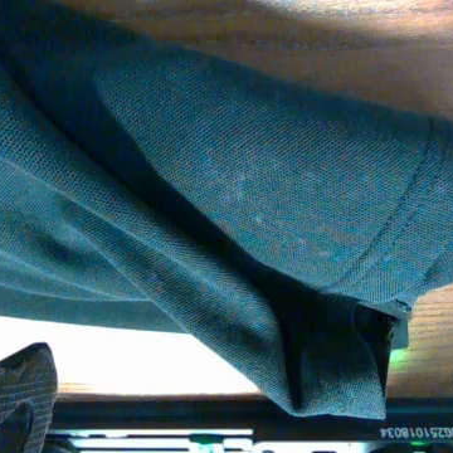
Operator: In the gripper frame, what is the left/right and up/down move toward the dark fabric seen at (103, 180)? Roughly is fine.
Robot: Go 5 cm to the left and 3 cm up.
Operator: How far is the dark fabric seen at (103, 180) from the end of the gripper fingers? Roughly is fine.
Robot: It's 7 cm.
